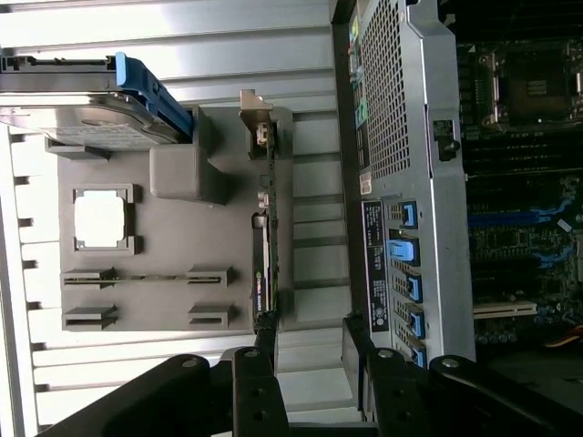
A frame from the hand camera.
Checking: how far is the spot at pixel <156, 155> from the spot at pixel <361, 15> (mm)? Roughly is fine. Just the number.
195
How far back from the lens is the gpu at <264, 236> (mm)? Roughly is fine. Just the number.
260
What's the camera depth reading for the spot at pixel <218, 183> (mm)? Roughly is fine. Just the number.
288
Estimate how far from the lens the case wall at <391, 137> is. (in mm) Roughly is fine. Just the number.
227
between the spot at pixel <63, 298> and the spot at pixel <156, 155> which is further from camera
spot at pixel <63, 298>
